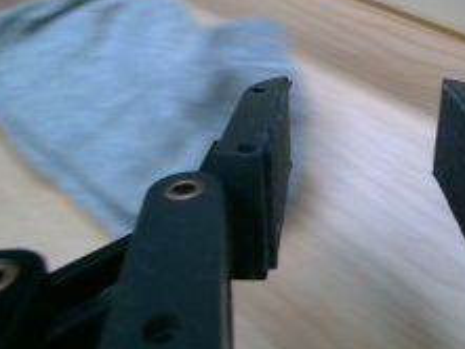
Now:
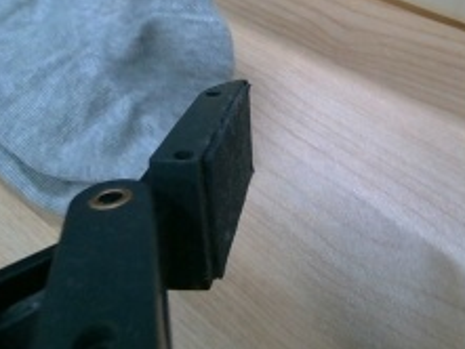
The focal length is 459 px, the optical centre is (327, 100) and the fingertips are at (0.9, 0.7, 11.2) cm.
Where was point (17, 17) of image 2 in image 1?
[91, 53]
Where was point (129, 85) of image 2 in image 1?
[202, 125]
